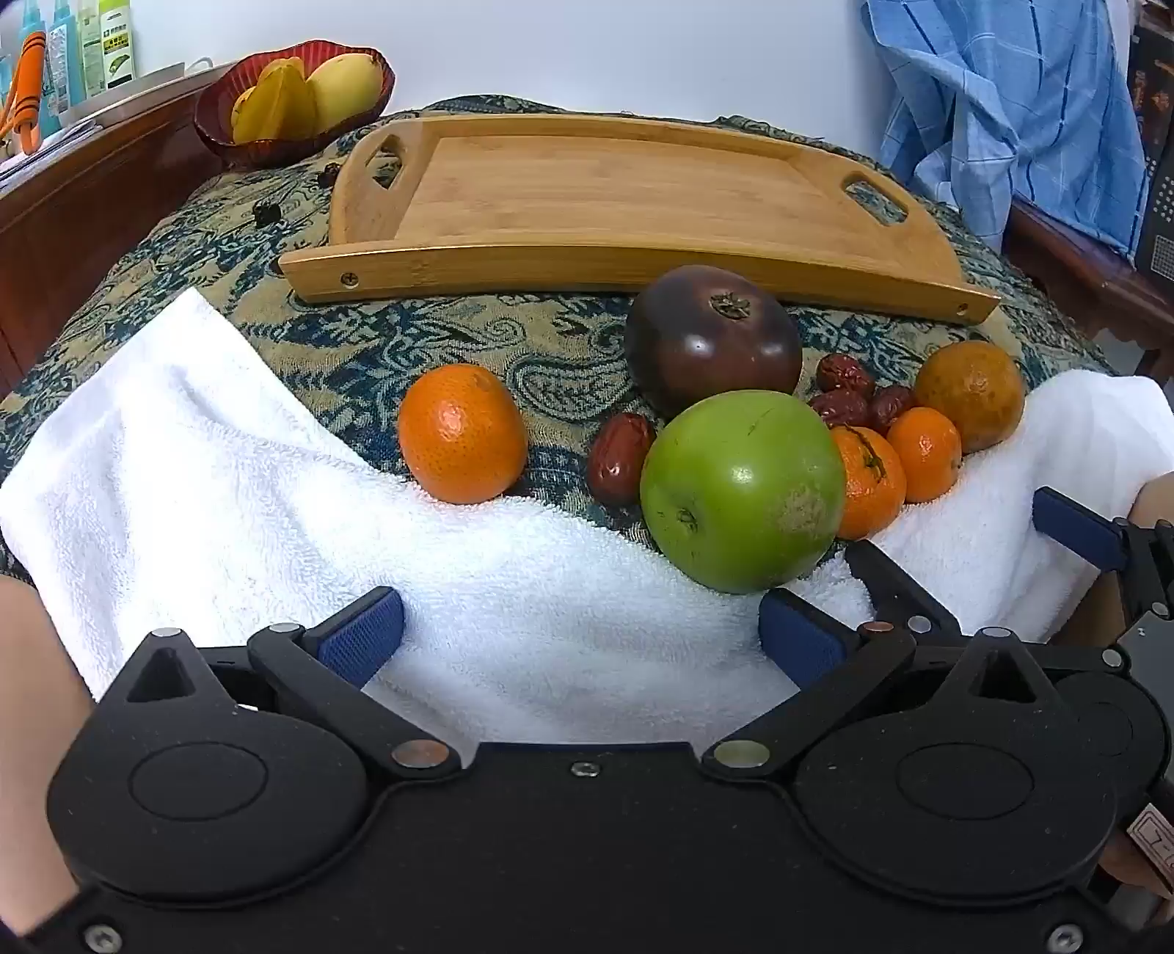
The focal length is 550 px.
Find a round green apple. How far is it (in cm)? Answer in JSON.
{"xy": [743, 478], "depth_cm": 13.2}
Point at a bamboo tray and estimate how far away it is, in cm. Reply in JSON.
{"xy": [495, 203], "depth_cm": 28.5}
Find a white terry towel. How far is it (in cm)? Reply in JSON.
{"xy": [181, 492], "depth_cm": 14.5}
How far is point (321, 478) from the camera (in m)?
0.15
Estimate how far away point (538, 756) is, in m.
0.06
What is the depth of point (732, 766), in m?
0.06
